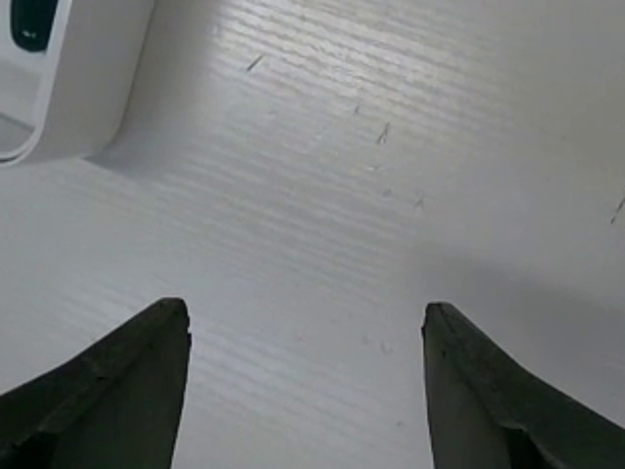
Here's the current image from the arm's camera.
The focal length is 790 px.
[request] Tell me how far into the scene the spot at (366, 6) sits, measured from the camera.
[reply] About 229 millimetres from the camera.
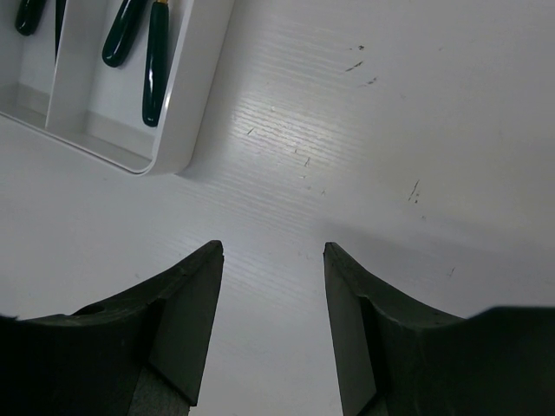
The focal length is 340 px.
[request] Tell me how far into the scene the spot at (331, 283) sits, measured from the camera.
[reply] About 125 millimetres from the camera.
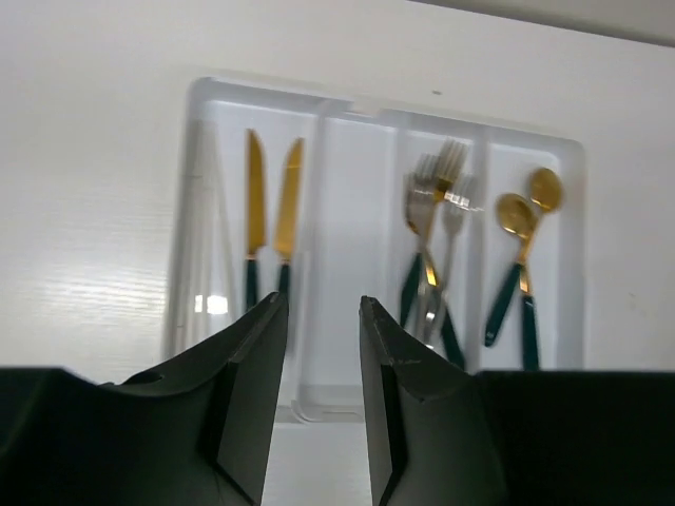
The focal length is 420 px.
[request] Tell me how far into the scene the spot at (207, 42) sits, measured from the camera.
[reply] About 364 millimetres from the camera.
